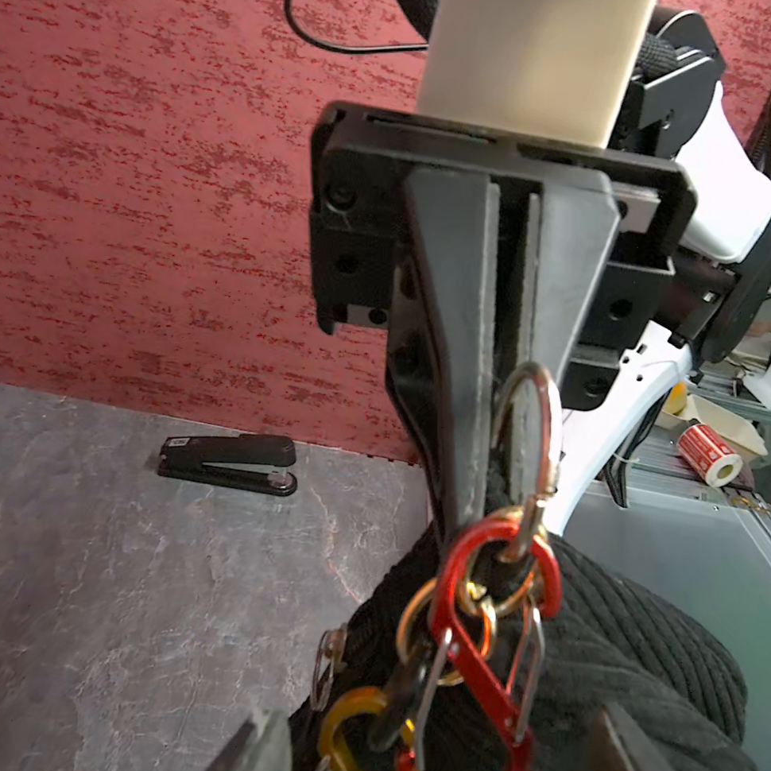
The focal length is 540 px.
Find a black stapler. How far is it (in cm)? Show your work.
Location: (230, 464)
Edge pixels: (159, 456), (290, 467)
Apparent span = sqrt((290 - 159)^2 + (467 - 456)^2) = 131 px
Actual span ≈ 14.3 cm
Depth = focal length * actual span / apparent span = 540 * 14.3 / 131 = 58.9 cm
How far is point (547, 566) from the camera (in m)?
0.095
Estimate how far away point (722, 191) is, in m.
0.329
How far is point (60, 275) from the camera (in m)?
0.661
